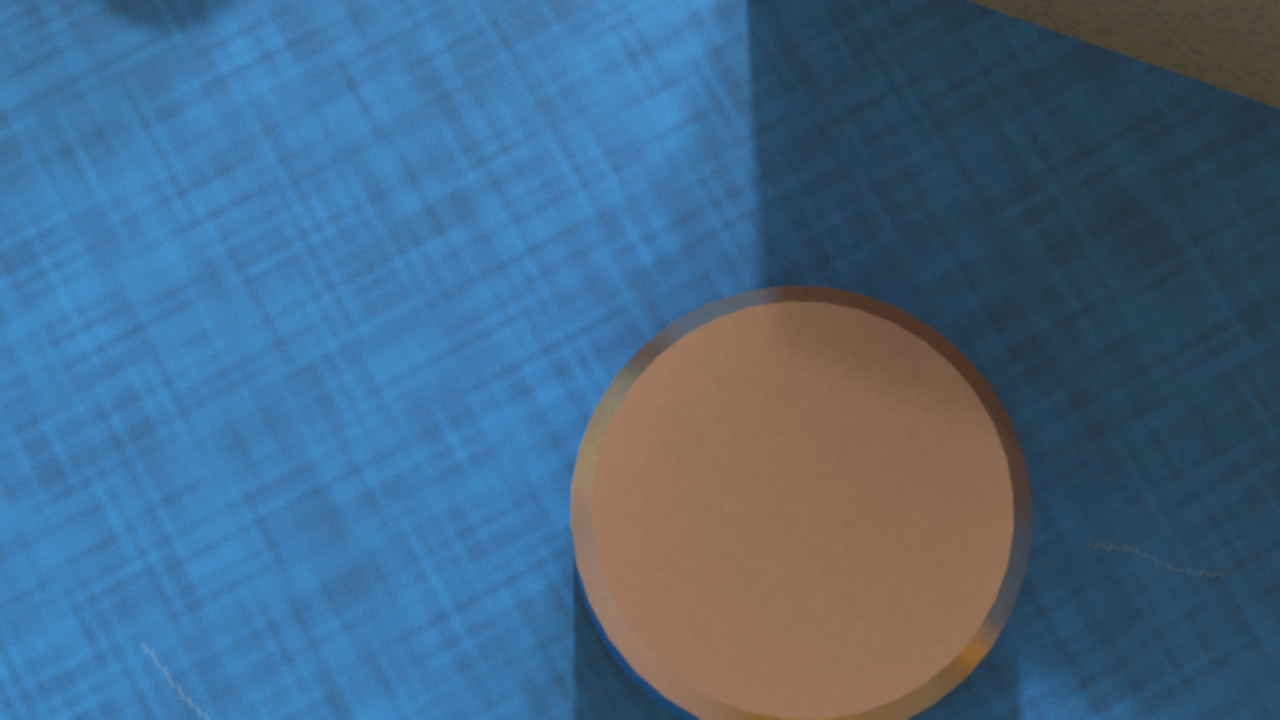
Q: Distance of the can @ (799, 511) from the lens? Round it.
A: roughly 42 centimetres
Q: what is distance of point (765, 117) to the camera
Round it.
A: roughly 48 centimetres
Q: Please compute the straight-line distance between point (73, 441) and the can @ (799, 511). Round it.
A: roughly 15 centimetres
Q: Tell me the distance from the viewpoint to point (826, 583). Round it.
A: roughly 42 centimetres
Q: How far is point (73, 441) from me, looking through this camera? Round it.
A: roughly 46 centimetres
